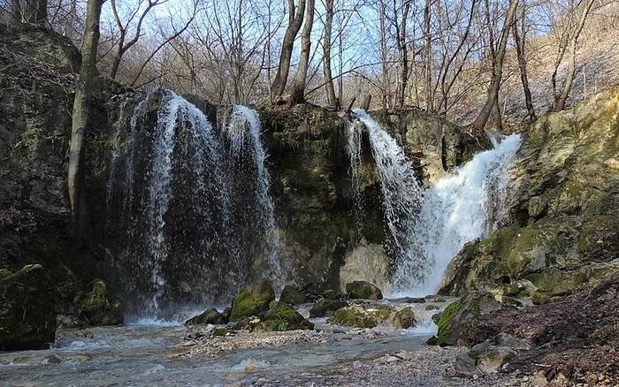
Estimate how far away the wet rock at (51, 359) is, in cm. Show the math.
Edges: (41, 360), (61, 360)
True span ~ 22.9 cm
Span in pixels = 61 - 41 = 20 px
Focal length ~ 490 px
Distance from the camera = focal length * true span / span in pixels = 490 * 22.9 / 20 = 561.0 cm
